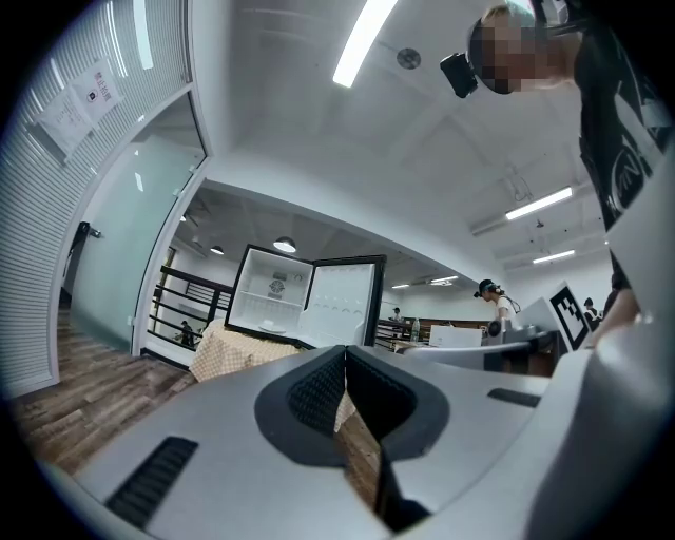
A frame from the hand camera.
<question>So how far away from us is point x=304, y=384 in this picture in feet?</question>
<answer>0.2ft</answer>
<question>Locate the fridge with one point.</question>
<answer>x=273, y=300</answer>
